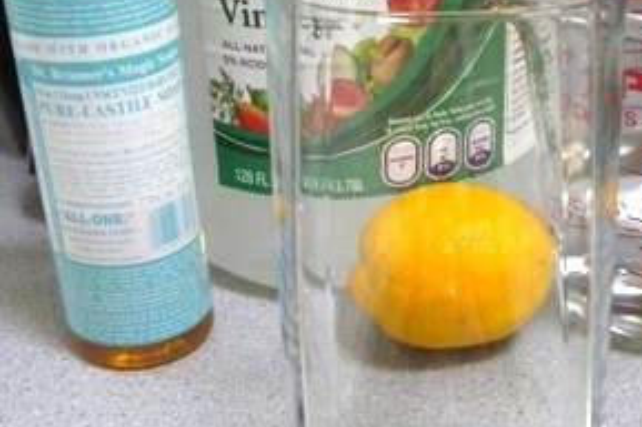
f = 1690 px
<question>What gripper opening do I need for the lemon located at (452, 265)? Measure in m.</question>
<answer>About 0.06 m</answer>
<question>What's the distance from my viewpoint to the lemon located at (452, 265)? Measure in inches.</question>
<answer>About 24 in</answer>
